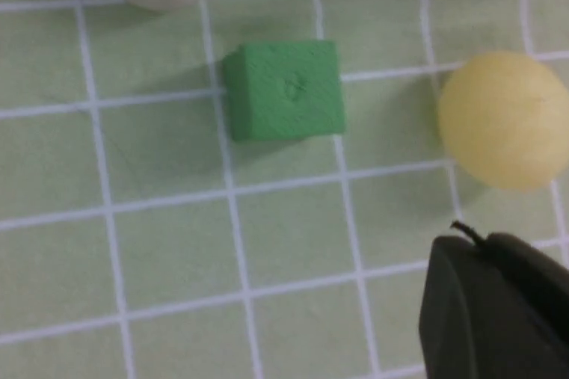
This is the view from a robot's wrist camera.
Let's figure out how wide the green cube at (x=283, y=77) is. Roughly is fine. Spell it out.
Four centimetres
